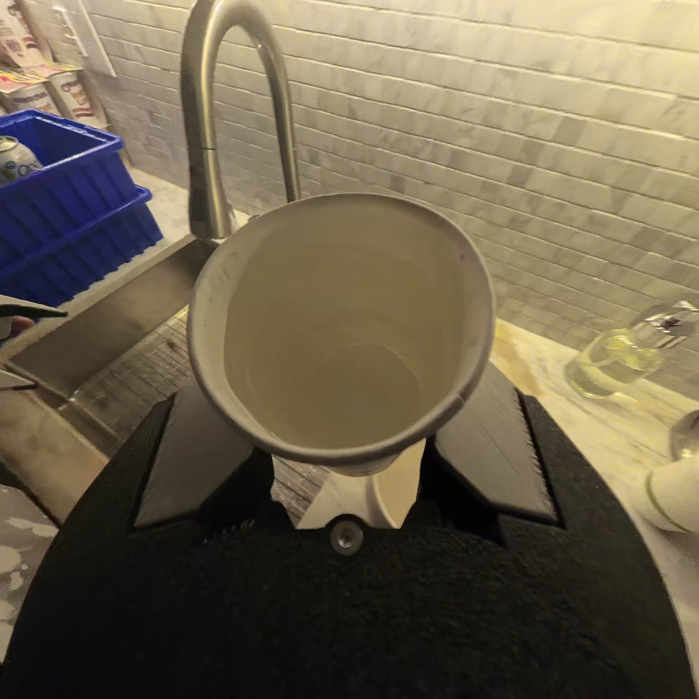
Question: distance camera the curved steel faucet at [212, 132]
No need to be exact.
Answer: Approximately 11 inches

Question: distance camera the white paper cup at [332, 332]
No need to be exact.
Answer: Approximately 6 inches

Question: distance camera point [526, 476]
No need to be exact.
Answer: Approximately 3 inches

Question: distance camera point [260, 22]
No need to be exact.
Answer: Approximately 12 inches

